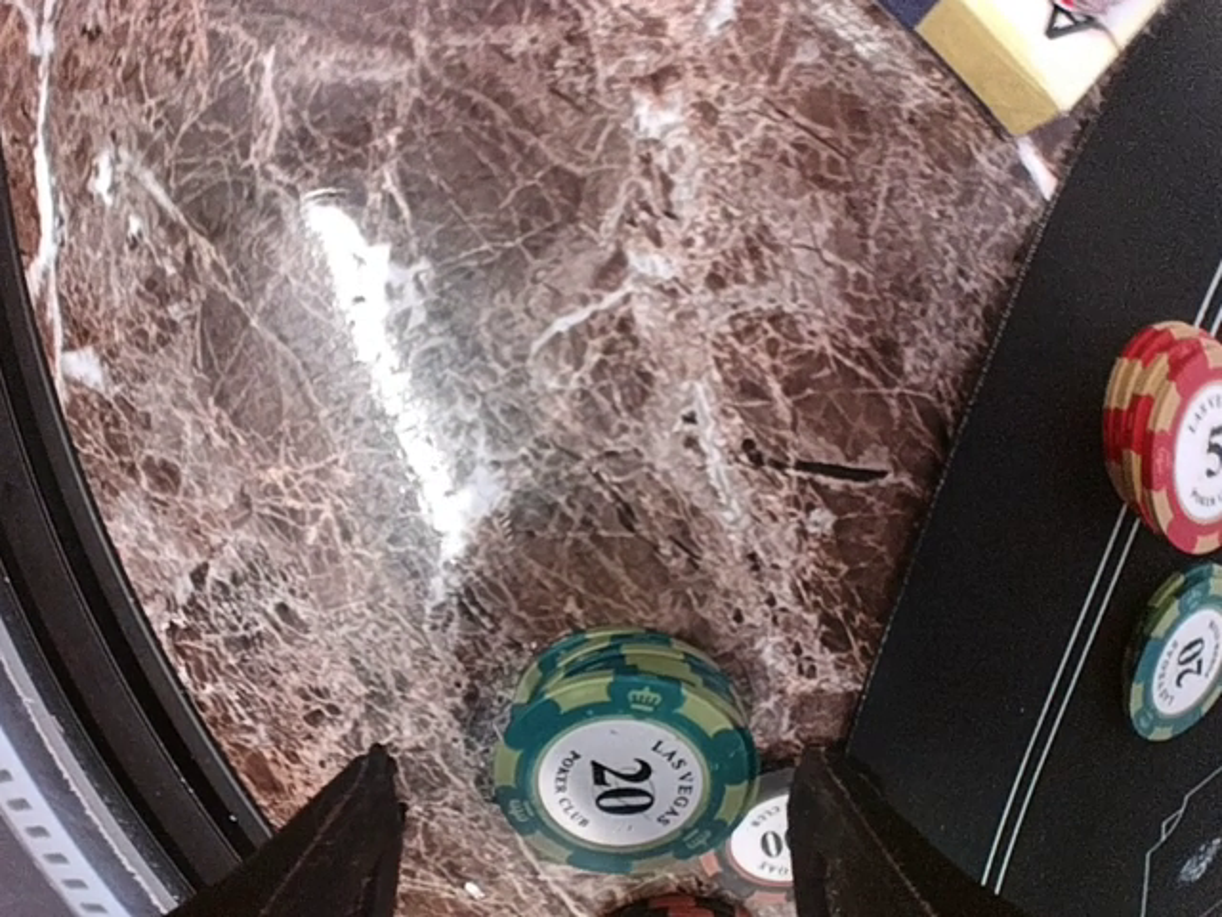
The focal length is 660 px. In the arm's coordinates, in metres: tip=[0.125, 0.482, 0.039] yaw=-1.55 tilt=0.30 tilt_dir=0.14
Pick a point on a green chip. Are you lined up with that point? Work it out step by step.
Green chip: pixel (625, 772)
Going straight down, the gripper lands at: (596, 791)
Gap right in the picture ~ 0.004 m
Gap up in the picture ~ 0.005 m
Picture right, in the arm's axes = (cos(yaw), sin(yaw)) = (cos(-1.55), sin(-1.55)) = (0.021, -1.000)
Picture up, in the arm's axes = (-sin(yaw), cos(yaw)) = (1.000, 0.021)
Move = gap right * picture right + gap up * picture up = 0.004 * (0.021, -1.000) + 0.005 * (1.000, 0.021) = (0.005, -0.004) m
Target = tip + move = (0.125, 0.482) + (0.005, -0.004) = (0.130, 0.478) m
Length of the move = sqrt(0.005**2 + (-0.004)**2) = 0.006 m
Lined up (within 0.02 m)? 0.006 < 0.02, so yes
